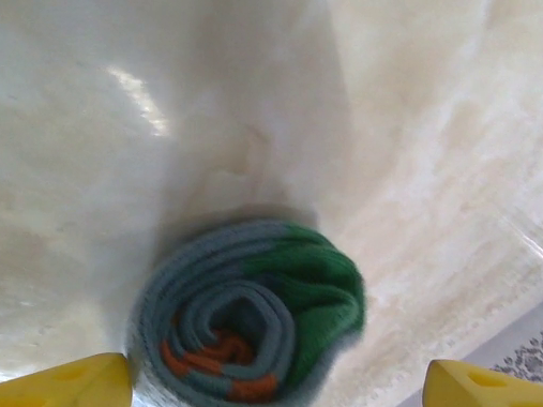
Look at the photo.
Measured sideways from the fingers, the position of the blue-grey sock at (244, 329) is 0.01 m to the left.
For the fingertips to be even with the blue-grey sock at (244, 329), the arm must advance 0.02 m.
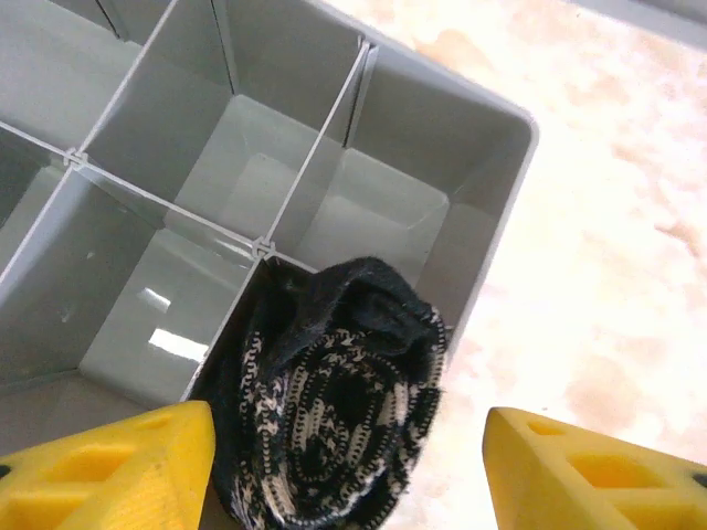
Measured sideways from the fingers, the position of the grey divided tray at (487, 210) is 0.05 m to the right.
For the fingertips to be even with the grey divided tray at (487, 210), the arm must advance 0.08 m.
